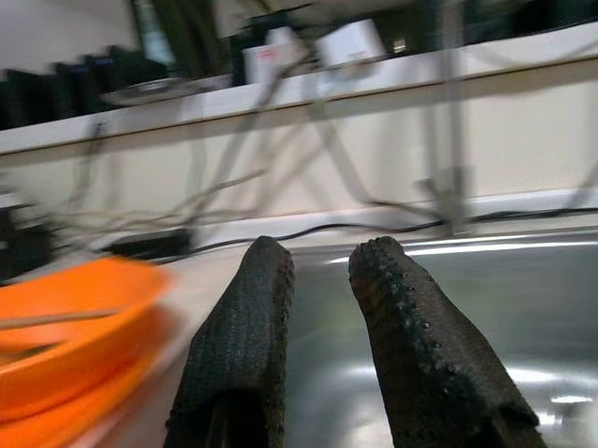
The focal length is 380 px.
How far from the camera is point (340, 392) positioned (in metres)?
0.468

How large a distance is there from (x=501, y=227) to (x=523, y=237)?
0.048m

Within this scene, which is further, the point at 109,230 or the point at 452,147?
the point at 109,230

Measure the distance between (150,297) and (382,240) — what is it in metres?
0.209

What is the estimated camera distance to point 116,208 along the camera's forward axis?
2.120 ft

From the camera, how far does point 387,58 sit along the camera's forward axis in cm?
49.4

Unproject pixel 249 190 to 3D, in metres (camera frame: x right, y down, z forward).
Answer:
(-0.080, -0.043, 0.591)

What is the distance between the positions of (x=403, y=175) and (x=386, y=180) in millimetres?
25

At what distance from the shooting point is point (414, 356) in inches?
2.51

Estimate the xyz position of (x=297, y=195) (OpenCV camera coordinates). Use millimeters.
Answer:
(-3, -35, 580)

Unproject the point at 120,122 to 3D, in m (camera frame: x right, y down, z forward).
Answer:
(-0.283, -0.150, 0.587)

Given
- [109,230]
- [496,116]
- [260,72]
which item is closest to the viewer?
[496,116]

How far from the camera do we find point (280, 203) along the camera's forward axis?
59.0 centimetres

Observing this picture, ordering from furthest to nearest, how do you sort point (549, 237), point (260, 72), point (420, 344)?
point (260, 72)
point (549, 237)
point (420, 344)

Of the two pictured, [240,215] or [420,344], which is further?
[240,215]

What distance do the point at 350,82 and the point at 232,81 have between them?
204 mm

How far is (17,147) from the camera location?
64.9 centimetres

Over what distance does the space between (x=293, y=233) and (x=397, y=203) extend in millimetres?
162

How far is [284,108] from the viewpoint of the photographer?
542mm

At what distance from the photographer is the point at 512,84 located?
48.1 centimetres

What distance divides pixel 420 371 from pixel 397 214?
49.6cm

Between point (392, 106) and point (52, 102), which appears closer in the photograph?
point (392, 106)

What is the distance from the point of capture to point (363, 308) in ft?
0.310
